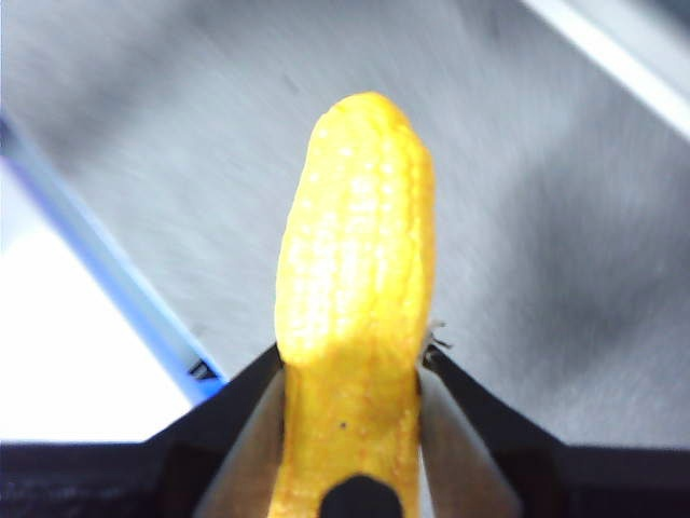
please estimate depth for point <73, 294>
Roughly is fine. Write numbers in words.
Thirty-four centimetres
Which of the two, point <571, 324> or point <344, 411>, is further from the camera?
Point <571, 324>
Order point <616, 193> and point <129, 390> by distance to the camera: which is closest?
Point <616, 193>
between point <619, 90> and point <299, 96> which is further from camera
Point <299, 96>
